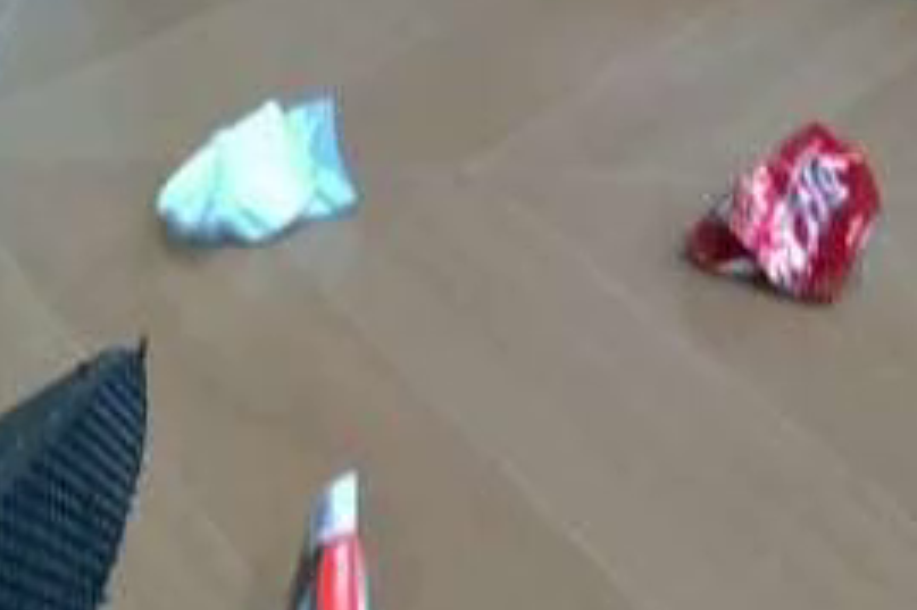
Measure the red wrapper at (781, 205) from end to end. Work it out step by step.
Real size: about 8.3 cm
Opposite edges: (734, 184), (862, 241)
Size in pixels = sqrt((862 - 734)^2 + (241 - 184)^2) = 140 px
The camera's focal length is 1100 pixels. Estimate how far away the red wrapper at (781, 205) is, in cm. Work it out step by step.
Depth = focal length * real size / size in pixels = 1100 * 8.3 / 140 = 65.2 cm
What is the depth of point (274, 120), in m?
0.75
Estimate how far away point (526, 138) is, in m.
0.82
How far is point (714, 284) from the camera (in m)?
0.71
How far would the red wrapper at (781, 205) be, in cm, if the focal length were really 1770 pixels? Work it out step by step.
Depth = focal length * real size / size in pixels = 1770 * 8.3 / 140 = 104.9 cm
